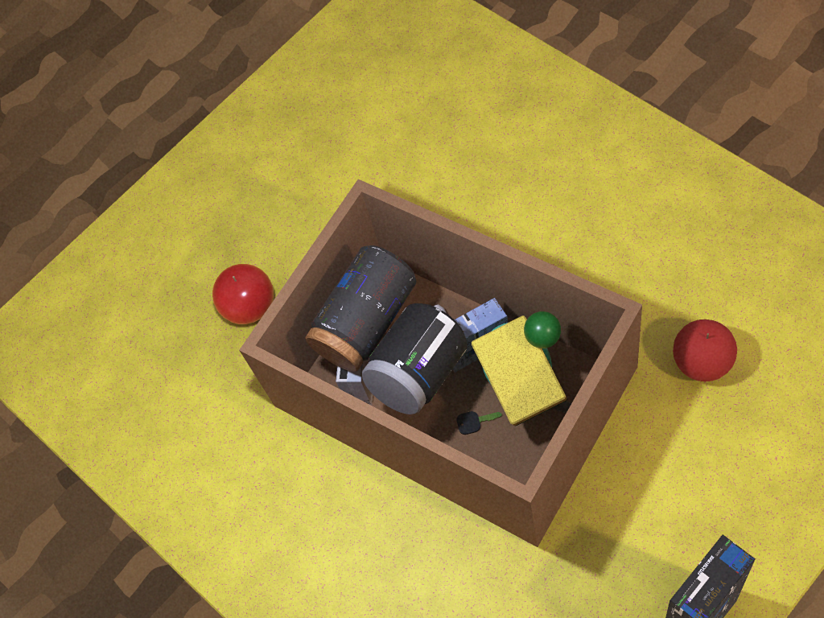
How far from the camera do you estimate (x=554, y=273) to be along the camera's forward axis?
4.418ft

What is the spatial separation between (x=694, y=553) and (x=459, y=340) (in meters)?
0.363

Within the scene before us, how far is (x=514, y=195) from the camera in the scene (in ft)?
5.252

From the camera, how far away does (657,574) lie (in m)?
1.345

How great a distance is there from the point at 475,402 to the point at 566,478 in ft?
0.561

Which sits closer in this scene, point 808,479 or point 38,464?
point 808,479

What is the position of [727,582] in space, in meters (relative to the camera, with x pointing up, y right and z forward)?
(-0.267, 0.308, 1.155)

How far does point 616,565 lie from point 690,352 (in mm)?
263

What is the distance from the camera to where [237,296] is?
4.949 feet

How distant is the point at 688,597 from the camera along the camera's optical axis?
115.3cm

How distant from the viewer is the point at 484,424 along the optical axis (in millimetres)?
1453

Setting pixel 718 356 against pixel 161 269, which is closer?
pixel 718 356

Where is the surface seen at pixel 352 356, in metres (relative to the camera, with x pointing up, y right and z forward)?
(-0.055, -0.069, 1.367)

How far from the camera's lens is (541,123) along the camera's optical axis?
64.91 inches

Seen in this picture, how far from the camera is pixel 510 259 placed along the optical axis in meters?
1.366

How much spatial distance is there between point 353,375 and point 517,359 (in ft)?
0.656

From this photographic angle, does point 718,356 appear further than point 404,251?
No

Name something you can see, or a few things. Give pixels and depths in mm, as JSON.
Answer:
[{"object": "ball", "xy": [542, 330], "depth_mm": 1337}, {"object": "jar", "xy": [414, 358], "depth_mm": 1329}]
